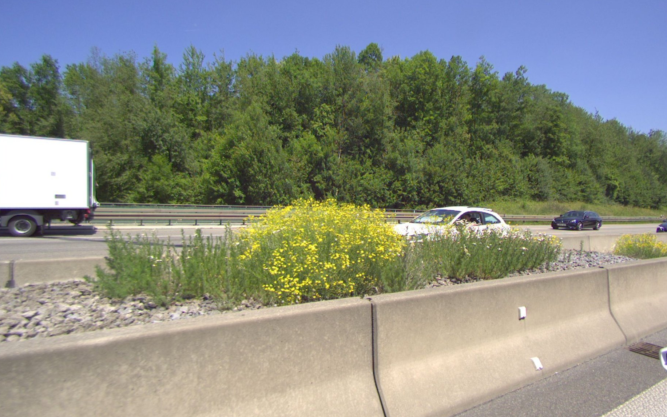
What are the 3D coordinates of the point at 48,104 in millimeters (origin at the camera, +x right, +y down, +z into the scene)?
(-39402, -13748, 49100)

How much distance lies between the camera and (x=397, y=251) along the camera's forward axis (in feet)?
10.8

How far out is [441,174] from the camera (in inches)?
1540

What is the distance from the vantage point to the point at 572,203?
51777 mm

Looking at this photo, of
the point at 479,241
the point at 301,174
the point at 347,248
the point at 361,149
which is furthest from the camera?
the point at 361,149

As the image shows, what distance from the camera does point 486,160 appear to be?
48.7 metres

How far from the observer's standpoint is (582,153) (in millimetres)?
67041

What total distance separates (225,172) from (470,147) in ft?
115

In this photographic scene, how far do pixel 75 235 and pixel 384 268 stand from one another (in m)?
13.6

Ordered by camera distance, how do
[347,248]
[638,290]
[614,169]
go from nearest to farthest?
[347,248] < [638,290] < [614,169]

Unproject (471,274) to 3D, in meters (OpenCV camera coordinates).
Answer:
(1.60, 0.74, 4.17)

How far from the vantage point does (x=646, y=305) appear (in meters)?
4.78

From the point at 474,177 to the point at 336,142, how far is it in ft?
55.0

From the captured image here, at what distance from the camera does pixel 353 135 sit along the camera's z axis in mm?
51615

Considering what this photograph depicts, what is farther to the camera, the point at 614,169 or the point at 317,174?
the point at 614,169

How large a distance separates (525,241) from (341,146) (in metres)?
43.2

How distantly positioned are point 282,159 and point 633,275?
2631 centimetres

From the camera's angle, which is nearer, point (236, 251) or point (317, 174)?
point (236, 251)

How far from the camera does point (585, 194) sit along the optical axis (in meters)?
60.0

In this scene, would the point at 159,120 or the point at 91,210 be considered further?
the point at 159,120

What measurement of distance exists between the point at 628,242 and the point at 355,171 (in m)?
32.6

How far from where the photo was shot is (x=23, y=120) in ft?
176

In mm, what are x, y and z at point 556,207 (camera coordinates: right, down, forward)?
(28306, -165, 45883)
